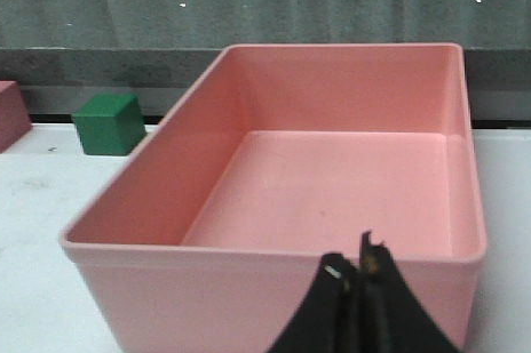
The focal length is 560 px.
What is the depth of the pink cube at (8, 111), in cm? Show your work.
Real size ≈ 7.4 cm
Edge pixels: (8, 81), (8, 147)
Apparent size = 147 − 81 = 66 px
Distance from the camera = focal length × real size / apparent size = 560 × 7.4 / 66 = 62.8 cm
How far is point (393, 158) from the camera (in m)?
0.565
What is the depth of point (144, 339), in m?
0.359
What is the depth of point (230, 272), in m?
0.311
